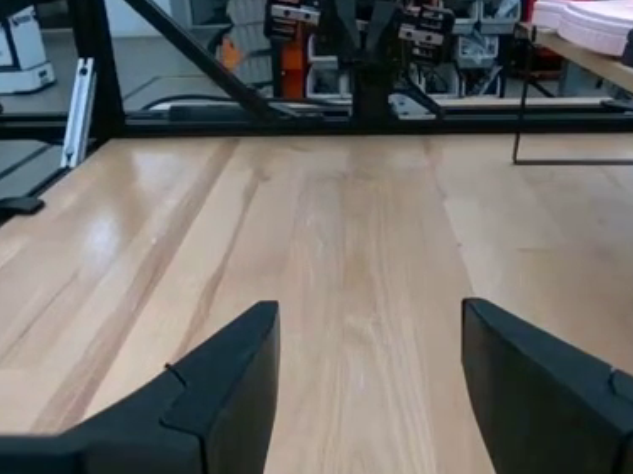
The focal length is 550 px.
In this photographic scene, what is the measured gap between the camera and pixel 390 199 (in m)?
0.543

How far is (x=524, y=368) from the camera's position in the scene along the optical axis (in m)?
0.078

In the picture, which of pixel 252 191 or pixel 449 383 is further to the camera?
pixel 252 191

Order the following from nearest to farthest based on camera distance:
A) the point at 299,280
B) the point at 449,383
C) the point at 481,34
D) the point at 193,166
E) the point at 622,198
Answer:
1. the point at 449,383
2. the point at 299,280
3. the point at 622,198
4. the point at 193,166
5. the point at 481,34

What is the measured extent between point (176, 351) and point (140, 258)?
130 mm

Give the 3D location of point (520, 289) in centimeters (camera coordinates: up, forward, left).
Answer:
(-3.8, 40.0, -15.0)

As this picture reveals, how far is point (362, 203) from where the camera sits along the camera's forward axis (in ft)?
1.774

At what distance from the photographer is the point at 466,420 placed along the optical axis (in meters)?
0.300

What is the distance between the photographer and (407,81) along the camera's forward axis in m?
0.708

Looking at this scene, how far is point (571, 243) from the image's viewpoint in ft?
1.493

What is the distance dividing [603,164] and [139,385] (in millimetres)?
548

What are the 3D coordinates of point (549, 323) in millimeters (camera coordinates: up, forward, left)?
(-58, 368, -157)

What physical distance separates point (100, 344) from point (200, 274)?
0.096m

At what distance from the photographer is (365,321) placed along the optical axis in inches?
14.74

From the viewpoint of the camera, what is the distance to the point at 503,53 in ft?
7.087

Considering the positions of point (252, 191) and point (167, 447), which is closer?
point (167, 447)

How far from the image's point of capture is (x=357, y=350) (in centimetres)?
34.9

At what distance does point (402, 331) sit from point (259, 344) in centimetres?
29.4

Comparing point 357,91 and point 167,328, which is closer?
point 167,328

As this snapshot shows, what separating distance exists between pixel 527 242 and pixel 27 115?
702 mm

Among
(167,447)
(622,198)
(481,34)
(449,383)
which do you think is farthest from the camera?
(481,34)

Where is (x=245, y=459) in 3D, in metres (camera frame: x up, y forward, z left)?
(-0.032, 0.078, 0.010)

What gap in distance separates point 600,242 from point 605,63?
0.153 m
